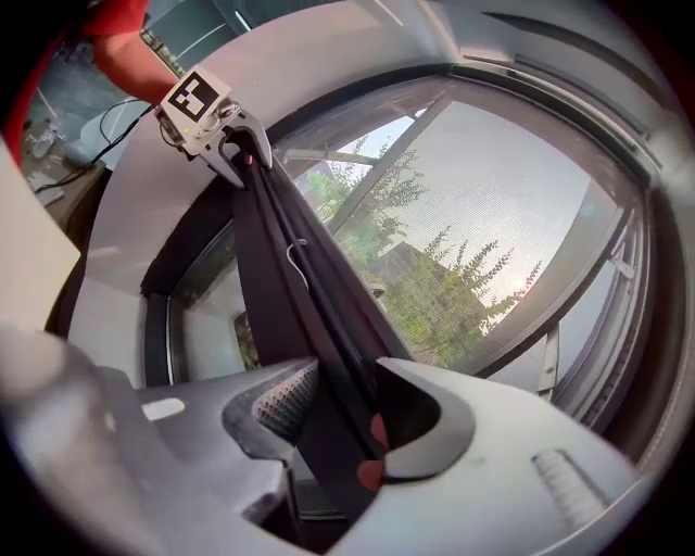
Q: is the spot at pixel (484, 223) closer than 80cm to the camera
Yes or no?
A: yes
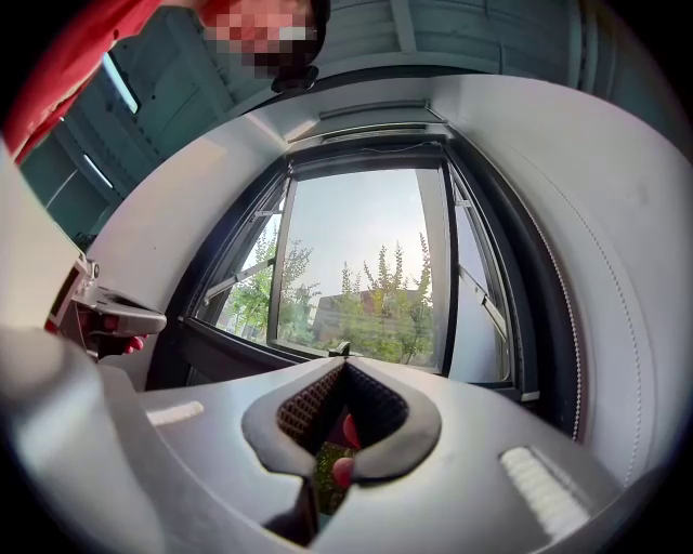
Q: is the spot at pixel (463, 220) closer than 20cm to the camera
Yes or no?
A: no
